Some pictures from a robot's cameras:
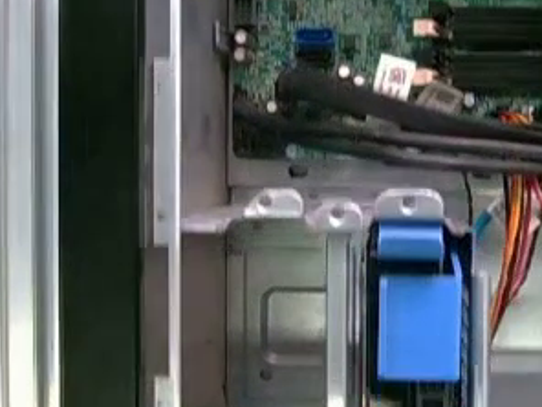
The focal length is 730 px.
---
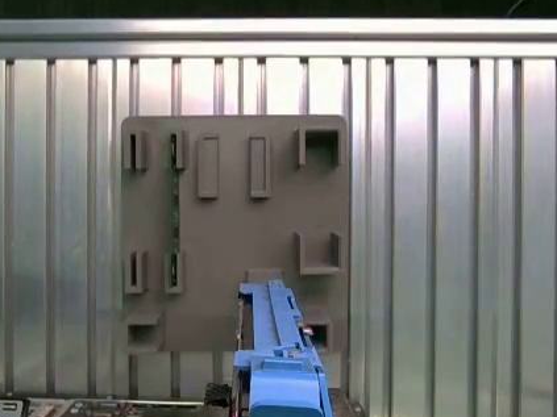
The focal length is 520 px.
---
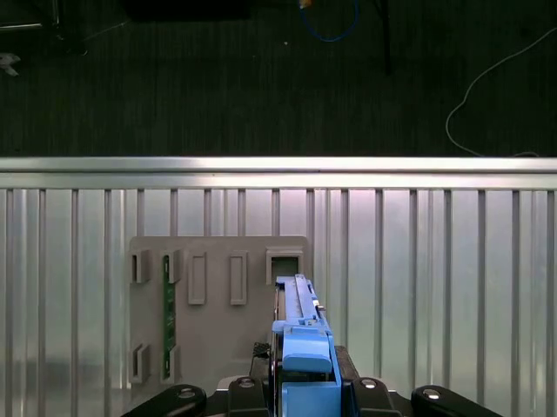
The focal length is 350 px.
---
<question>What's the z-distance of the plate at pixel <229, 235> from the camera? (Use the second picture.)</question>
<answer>Around 0.476 meters</answer>
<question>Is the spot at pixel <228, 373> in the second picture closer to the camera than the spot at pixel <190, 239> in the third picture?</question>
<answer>No</answer>
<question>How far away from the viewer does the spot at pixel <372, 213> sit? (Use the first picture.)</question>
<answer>Around 0.184 meters</answer>
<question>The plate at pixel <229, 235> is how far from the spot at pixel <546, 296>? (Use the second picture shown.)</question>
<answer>Around 0.303 meters</answer>
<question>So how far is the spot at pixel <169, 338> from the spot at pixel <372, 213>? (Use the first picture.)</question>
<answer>Around 0.058 meters</answer>
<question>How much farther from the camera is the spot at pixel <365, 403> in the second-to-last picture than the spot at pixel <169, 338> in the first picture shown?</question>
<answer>0.321 meters</answer>
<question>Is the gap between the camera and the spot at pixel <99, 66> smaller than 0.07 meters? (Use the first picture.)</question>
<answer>No</answer>
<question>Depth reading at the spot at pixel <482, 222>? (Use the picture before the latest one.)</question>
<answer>Around 0.501 meters</answer>
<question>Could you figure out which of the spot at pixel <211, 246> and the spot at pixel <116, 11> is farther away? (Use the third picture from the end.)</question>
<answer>The spot at pixel <211, 246></answer>
